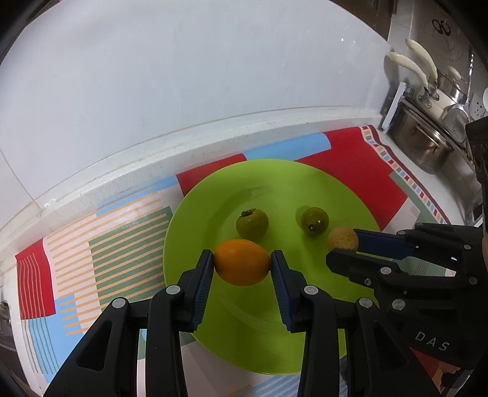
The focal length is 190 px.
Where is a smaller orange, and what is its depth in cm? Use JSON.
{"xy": [241, 262], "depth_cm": 10.5}
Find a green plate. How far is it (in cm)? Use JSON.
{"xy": [243, 328], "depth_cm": 11.7}
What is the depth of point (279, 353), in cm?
10.3
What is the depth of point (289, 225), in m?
0.181
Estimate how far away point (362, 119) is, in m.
0.310
